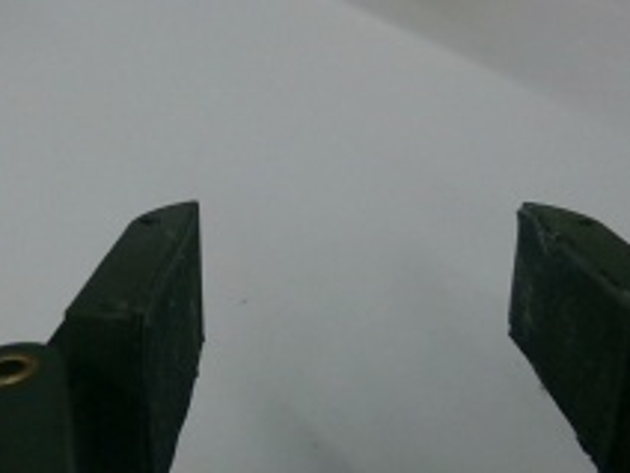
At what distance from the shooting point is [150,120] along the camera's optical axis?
0.705ft

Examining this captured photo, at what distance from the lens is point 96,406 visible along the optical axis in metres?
0.072

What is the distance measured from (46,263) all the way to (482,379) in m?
0.121

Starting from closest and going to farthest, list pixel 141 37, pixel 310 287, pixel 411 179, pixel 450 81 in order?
pixel 310 287, pixel 411 179, pixel 450 81, pixel 141 37

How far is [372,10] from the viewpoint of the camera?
0.812ft

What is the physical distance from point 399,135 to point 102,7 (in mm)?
138

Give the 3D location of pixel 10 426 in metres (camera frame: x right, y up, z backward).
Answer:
(-0.028, -0.017, -0.059)

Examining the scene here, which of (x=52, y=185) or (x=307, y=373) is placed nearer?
(x=307, y=373)

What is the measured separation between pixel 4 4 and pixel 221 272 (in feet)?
0.561

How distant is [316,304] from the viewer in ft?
0.557

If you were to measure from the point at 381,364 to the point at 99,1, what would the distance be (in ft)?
0.635

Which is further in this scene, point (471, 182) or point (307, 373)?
point (471, 182)

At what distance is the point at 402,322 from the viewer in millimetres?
165

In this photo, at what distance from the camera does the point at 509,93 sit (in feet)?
0.706

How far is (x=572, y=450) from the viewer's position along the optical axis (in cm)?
14.4

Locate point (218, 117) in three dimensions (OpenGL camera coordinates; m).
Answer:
(-0.032, 0.040, -0.214)

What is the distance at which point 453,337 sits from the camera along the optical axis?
162 mm

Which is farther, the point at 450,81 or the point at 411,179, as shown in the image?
the point at 450,81

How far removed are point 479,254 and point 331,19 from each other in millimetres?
118

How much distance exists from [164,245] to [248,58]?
0.162 m

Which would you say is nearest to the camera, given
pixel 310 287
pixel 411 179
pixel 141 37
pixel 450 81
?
pixel 310 287

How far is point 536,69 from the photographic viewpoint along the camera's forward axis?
0.729 feet

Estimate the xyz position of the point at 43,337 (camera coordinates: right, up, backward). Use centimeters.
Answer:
(-7.0, -2.6, -16.7)
